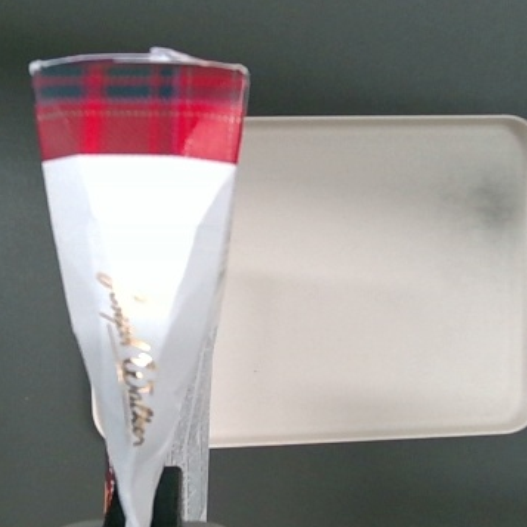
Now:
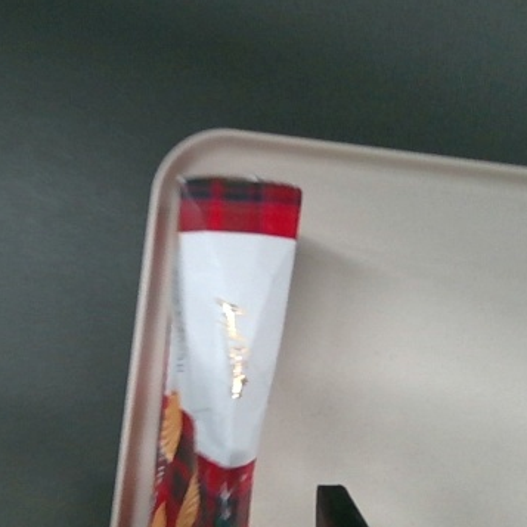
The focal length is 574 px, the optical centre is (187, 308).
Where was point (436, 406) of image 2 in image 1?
[276, 268]
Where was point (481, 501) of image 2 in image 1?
[312, 321]
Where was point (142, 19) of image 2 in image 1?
[60, 57]
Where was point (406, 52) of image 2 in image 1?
[224, 56]
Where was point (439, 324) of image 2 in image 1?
[270, 218]
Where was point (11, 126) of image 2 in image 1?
out of view
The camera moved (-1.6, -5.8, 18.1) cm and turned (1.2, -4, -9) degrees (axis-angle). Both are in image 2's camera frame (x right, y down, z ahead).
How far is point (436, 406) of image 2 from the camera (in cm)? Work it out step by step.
Same point in image 1: (276, 268)
Lens distortion: small
With the camera's turn undone = (276, 268) rotated by (-1.2, 4, 9) degrees = (322, 297)
Shift in x = 322 − 436 = -114 px
Pixels from centre = 322 − 187 = 135 px
Depth = (focal length × move right − pixels from centre × move ahead) / shift = (574 × (-1.6) − 135 × 18.1) / (-114) = (-918.4 − 2443.5) / (-114) = -3361.9 / (-114) = 29.5 cm
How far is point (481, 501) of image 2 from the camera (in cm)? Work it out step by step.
Same point in image 1: (312, 321)
Lens distortion: small
With the camera's turn undone = (312, 321) rotated by (-1.2, 4, 9) degrees = (350, 356)
Shift in y = 356 − 501 = -145 px
Pixels from centre = 356 − 308 = 48 px
Depth = (focal length × move down − pixels from centre × move ahead) / shift = (574 × (-5.8) − 48 × 18.1) / (-145) = (-3329.2 − 868.8) / (-145) = -4198 / (-145) = 29.0 cm
